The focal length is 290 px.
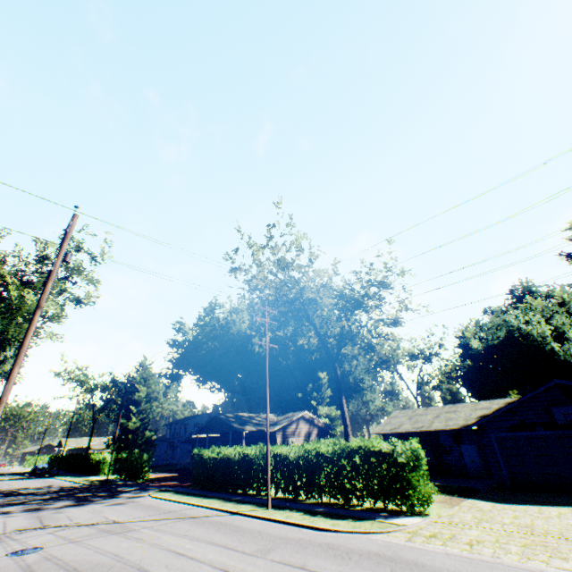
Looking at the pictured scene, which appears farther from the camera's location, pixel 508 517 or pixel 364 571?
pixel 508 517

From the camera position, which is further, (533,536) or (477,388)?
(477,388)

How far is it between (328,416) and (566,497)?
4364 centimetres

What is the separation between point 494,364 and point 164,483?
51466mm

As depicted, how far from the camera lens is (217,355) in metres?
60.1

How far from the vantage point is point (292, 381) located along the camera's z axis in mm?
61312

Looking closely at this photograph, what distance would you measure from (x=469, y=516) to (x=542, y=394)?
10.3 metres

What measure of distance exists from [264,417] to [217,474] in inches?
673

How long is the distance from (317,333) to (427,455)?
16.0 m

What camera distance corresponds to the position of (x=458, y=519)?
11859 mm

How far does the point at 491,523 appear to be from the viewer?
36.7ft

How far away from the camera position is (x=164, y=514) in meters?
15.6

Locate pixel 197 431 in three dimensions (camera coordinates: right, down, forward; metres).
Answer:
(-11.67, 19.06, 37.53)

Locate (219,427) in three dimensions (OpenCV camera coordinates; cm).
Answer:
(-821, 1746, 3525)

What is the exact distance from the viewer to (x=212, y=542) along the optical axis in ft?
34.8

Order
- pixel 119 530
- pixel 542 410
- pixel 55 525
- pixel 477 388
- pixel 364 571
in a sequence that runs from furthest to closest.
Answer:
pixel 477 388
pixel 542 410
pixel 55 525
pixel 119 530
pixel 364 571

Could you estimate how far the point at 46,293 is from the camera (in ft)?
34.3

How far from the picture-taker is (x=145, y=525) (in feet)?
44.0

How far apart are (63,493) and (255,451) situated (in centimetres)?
1936

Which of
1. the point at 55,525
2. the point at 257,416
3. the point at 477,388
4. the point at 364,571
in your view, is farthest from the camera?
the point at 477,388

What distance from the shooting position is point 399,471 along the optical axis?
1362 centimetres

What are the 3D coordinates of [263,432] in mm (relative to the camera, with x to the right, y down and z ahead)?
(-2919, 18713, 36625)

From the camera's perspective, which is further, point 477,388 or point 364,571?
point 477,388
